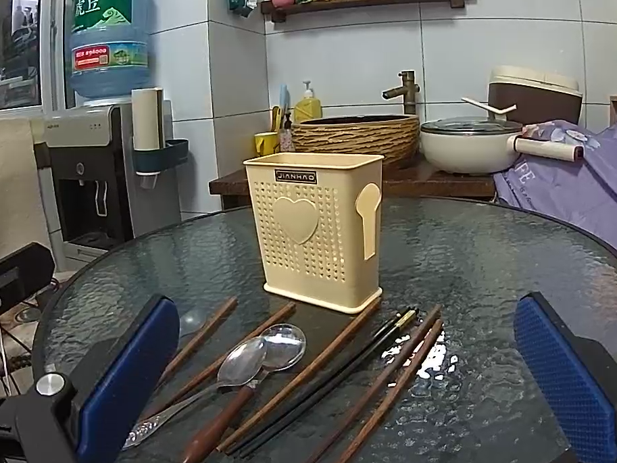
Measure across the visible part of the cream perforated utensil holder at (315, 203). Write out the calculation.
True size ≈ 13.7 cm
Opposite edges: (257, 231), (379, 234)
Size in pixels = sqrt((379 - 257)^2 + (234 - 231)^2) = 122 px
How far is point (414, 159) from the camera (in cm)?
126.2
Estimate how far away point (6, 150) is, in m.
0.934
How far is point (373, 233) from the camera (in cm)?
43.5
